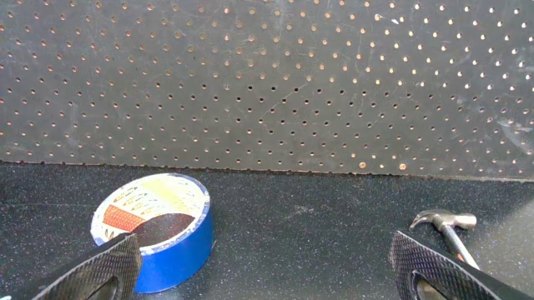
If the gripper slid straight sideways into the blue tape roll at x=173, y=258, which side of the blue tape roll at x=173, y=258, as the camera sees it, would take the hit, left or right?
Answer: Right
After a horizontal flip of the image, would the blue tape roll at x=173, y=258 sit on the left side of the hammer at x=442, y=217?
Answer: No
